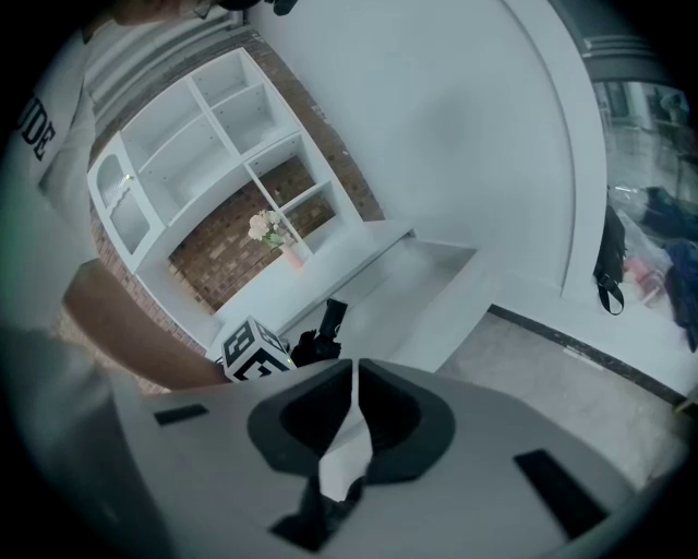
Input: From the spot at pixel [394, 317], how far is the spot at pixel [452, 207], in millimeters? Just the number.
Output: 591
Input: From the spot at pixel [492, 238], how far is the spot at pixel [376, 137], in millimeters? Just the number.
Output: 715
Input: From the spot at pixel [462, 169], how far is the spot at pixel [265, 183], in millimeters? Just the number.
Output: 956
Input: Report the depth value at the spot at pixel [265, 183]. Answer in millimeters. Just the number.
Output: 778
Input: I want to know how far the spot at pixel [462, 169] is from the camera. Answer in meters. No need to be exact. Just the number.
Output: 0.48
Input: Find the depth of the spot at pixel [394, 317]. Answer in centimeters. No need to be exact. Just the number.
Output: 39
